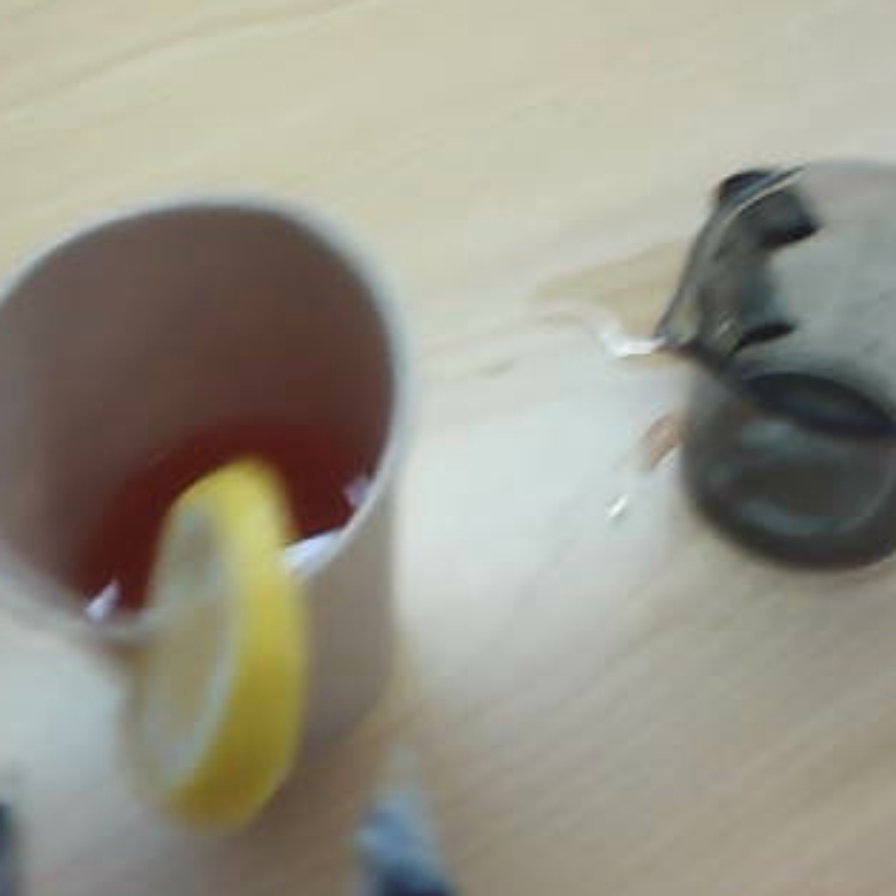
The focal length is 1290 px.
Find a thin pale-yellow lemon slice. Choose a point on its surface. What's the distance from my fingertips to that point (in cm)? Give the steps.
Where the fingertips would meet: pixel (183, 856), depth ≈ 9.5 cm
Thin pale-yellow lemon slice: pixel (221, 643), depth ≈ 15.8 cm
Forward = object depth − fingertip depth = 15.8 − 9.5 = 6.3 cm
Right of the fingertips ≈ -0.2 cm
Down from the fingertips ≈ -0.1 cm
Distance = √(forward² + right² + down²) = √(6.3² + (-0.2)² + (-0.1)²) = 6.3 cm
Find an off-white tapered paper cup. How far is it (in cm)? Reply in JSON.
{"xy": [186, 435], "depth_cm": 25.3}
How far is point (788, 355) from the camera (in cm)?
27.1
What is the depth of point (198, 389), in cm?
24.5
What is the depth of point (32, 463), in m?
0.220
